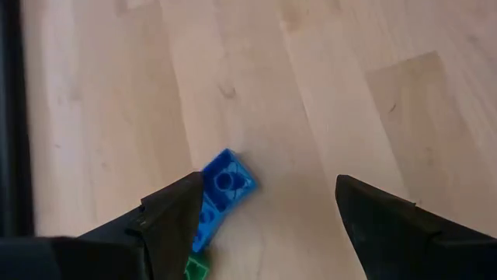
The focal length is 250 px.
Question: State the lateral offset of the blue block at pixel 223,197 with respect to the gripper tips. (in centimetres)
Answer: Maybe 3 cm left.

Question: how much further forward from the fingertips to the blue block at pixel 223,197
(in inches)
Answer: Close to 2 in.

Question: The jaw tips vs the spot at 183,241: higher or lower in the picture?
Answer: The jaw tips are higher in the picture.

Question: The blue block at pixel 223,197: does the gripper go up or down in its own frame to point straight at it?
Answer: Go down.

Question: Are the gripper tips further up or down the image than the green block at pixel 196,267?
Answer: In the image, the gripper tips appear further up.

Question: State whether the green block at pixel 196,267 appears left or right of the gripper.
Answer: Left.

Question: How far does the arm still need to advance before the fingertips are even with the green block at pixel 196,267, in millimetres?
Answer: Approximately 31 mm.

